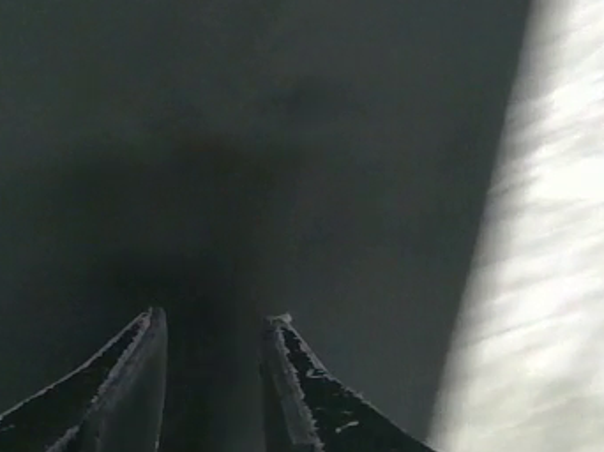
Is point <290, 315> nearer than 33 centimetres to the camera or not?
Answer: Yes
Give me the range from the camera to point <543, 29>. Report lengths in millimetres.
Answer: 282 millimetres
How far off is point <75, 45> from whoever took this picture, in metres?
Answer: 0.18 metres
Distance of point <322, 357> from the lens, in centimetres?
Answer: 24 centimetres
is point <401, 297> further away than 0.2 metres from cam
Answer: Yes
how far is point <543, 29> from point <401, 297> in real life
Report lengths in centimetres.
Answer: 12 centimetres
